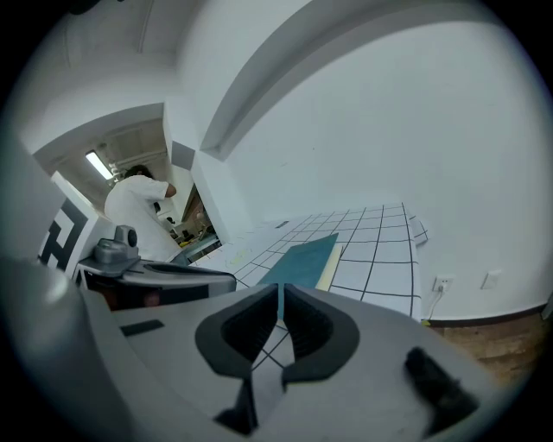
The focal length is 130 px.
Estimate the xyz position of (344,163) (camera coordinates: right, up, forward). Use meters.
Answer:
(0.248, 0.209, 0.435)

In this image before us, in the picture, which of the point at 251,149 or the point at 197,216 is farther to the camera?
the point at 197,216

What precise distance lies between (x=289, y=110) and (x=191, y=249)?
143.0 cm

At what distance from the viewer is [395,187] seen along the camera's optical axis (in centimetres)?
34.6

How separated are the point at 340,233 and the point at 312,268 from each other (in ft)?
0.611

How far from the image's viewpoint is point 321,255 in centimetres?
22.5

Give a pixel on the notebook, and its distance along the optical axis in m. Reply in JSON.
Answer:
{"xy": [302, 256], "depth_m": 0.268}

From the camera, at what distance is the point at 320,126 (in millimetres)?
428

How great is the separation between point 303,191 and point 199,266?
1.953ft

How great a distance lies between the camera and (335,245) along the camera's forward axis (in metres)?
0.295

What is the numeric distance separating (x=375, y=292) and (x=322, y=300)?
143 mm

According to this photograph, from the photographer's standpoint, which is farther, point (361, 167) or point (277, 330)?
point (361, 167)

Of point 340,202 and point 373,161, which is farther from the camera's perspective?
point 340,202

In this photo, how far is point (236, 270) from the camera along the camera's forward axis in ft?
1.204

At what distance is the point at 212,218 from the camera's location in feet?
3.806

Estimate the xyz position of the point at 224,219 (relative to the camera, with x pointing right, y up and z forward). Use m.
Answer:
(-0.415, -0.002, 0.968)

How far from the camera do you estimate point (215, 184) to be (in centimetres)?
94.2

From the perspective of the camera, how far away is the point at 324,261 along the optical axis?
0.205 meters
